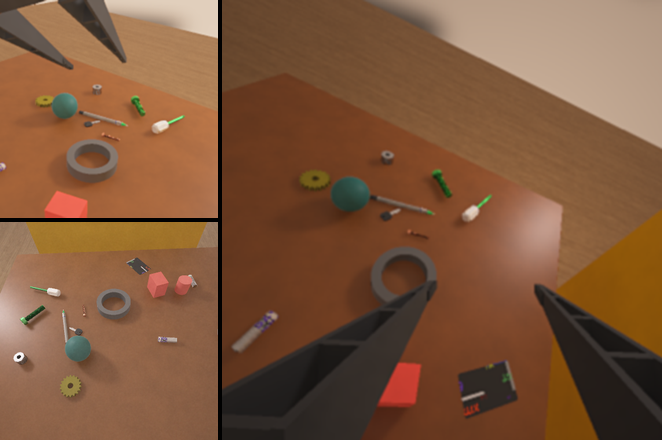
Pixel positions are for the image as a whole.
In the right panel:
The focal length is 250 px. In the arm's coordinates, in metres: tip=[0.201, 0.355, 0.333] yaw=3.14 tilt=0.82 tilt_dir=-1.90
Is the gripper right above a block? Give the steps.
Block: at (403, 387)
Spot straight below the gripper: (418, 368)
Error right in the picture ≈ -0.021 m
Error up in the picture ≈ -0.030 m
Picture right, in the arm's axes = (cos(yaw), sin(yaw)) = (cos(3.14), sin(3.14)) = (-1.000, 0.002)
Picture up, in the arm's axes = (-sin(yaw), cos(yaw)) = (-0.002, -1.000)
Move = error right * picture right + error up * picture up = -0.021 * (-1.000, 0.002) + (-0.030) * (-0.002, -1.000) = (0.021, 0.030) m
New position = tip + move = (0.201, 0.355) + (0.021, 0.030) = (0.222, 0.385) m
Distance to move = sqrt(0.021^2 + 0.030^2) = 0.037 m
Lined up (within 0.02 m)? 0.037 >= 0.02, so no
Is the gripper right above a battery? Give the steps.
Battery: at (254, 331)
Spot straight below the gripper: (418, 368)
Error right in the picture ≈ -0.216 m
Error up in the picture ≈ 0.017 m
Picture right, in the arm's axes = (cos(yaw), sin(yaw)) = (cos(3.14), sin(3.14)) = (-1.000, 0.002)
Picture up, in the arm's axes = (-sin(yaw), cos(yaw)) = (-0.002, -1.000)
Move = error right * picture right + error up * picture up = -0.216 * (-1.000, 0.002) + 0.017 * (-0.002, -1.000) = (0.216, -0.017) m
New position = tip + move = (0.201, 0.355) + (0.216, -0.017) = (0.417, 0.338) m
Distance to move = sqrt(0.216^2 + (-0.017)^2) = 0.217 m
Lined up (within 0.02 m)? 0.217 >= 0.02, so no
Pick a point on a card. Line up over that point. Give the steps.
Card: at (486, 388)
Spot straight below the gripper: (418, 368)
Error right in the picture ≈ 0.105 m
Error up in the picture ≈ -0.016 m
Picture right, in the arm's axes = (cos(yaw), sin(yaw)) = (cos(3.14), sin(3.14)) = (-1.000, 0.002)
Picture up, in the arm's axes = (-sin(yaw), cos(yaw)) = (-0.002, -1.000)
Move = error right * picture right + error up * picture up = 0.105 * (-1.000, 0.002) + (-0.016) * (-0.002, -1.000) = (-0.105, 0.016) m
New position = tip + move = (0.201, 0.355) + (-0.105, 0.016) = (0.096, 0.371) m
Distance to move = sqrt((-0.105)^2 + 0.016^2) = 0.106 m
Lined up to begin with (within 0.02 m)? 0.106 >= 0.02, so no
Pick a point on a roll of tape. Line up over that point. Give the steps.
Roll of tape: at (395, 257)
Spot straight below the gripper: (418, 368)
Error right in the picture ≈ -0.075 m
Error up in the picture ≈ 0.159 m
Picture right, in the arm's axes = (cos(yaw), sin(yaw)) = (cos(3.14), sin(3.14)) = (-1.000, 0.002)
Picture up, in the arm's axes = (-sin(yaw), cos(yaw)) = (-0.002, -1.000)
Move = error right * picture right + error up * picture up = -0.075 * (-1.000, 0.002) + 0.159 * (-0.002, -1.000) = (0.075, -0.159) m
New position = tip + move = (0.201, 0.355) + (0.075, -0.159) = (0.276, 0.196) m
Distance to move = sqrt(0.075^2 + (-0.159)^2) = 0.176 m
Lined up to begin with (within 0.02 m)? 0.176 >= 0.02, so no
